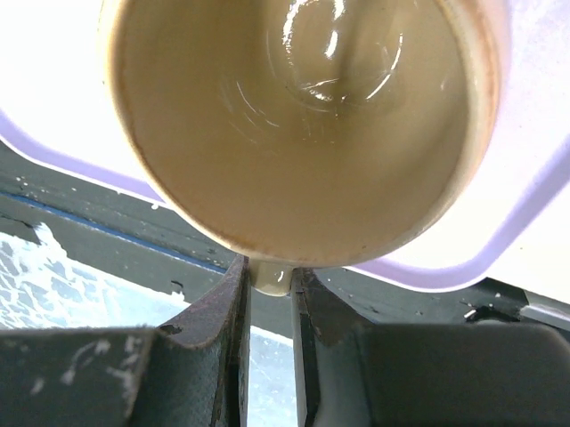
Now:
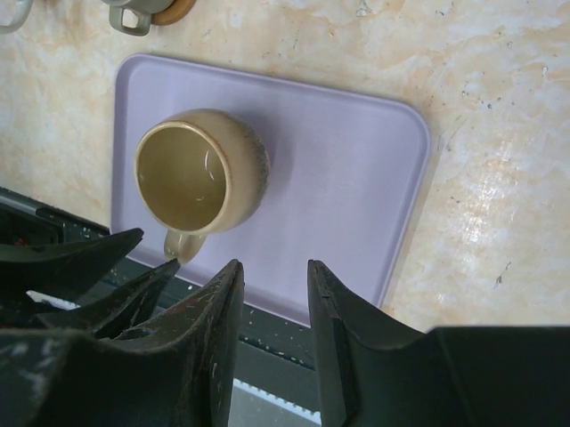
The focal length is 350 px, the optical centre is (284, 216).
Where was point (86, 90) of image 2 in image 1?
out of view
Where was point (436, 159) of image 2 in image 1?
out of view
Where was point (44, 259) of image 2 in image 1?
moved
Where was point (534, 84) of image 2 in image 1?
out of view
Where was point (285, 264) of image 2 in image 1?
hidden
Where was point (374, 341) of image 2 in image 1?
on the gripper
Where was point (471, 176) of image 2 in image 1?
out of view
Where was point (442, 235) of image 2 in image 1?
out of view
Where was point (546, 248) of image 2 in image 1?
out of view
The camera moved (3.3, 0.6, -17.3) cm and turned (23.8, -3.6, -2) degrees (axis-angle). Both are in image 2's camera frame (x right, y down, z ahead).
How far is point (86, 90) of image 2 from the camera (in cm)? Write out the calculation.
Same point in image 1: out of view, so can't triangulate
Depth ≈ 37.7 cm
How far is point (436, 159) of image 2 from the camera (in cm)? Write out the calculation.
Same point in image 1: out of view, so can't triangulate
Depth ≈ 28.1 cm
